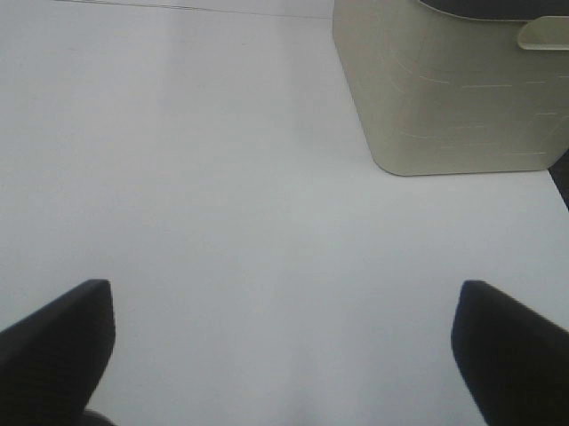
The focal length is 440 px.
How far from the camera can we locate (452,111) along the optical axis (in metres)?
0.394

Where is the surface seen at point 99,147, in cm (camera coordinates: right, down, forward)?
(-19.1, -5.2, 46.1)

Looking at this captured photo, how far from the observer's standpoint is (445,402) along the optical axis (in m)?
0.316

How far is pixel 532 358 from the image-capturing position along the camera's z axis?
8.9 centimetres

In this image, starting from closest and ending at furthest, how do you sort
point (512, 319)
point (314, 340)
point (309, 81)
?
1. point (512, 319)
2. point (314, 340)
3. point (309, 81)

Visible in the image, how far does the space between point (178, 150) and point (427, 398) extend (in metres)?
0.323

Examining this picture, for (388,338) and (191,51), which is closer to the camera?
(388,338)

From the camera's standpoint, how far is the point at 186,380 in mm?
318

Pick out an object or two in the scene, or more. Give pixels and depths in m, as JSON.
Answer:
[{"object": "beige bin", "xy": [444, 88], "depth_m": 0.374}]

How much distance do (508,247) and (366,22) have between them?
0.261m

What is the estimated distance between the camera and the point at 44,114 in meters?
0.490

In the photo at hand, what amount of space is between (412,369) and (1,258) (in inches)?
13.38

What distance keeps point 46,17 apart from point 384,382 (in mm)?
623

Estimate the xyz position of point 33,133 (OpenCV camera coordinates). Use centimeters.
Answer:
(-26.3, -6.7, 47.0)

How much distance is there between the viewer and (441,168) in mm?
455

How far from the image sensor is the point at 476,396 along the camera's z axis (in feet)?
0.361

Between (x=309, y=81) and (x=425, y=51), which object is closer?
(x=425, y=51)

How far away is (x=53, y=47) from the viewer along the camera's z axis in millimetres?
571
